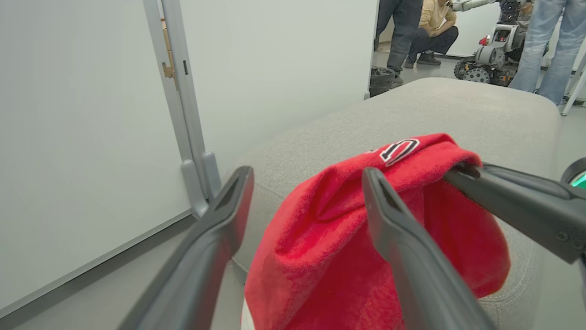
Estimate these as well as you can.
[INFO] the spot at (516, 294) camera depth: 30.0 centimetres
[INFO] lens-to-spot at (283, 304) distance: 11.8 centimetres
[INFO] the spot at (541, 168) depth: 47.4 centimetres
